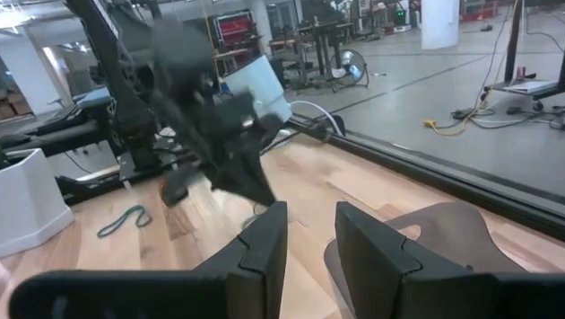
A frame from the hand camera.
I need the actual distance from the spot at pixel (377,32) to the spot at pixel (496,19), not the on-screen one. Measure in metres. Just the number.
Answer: 1.77
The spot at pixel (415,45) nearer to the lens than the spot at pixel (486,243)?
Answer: no
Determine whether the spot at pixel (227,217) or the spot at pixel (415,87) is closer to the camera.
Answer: spot at pixel (227,217)
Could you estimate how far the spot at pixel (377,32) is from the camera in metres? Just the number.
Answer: 4.90
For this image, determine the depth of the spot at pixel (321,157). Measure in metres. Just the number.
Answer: 0.58
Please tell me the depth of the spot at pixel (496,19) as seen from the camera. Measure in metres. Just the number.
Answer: 4.47
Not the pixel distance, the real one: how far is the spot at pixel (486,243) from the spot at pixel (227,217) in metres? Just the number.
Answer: 0.34
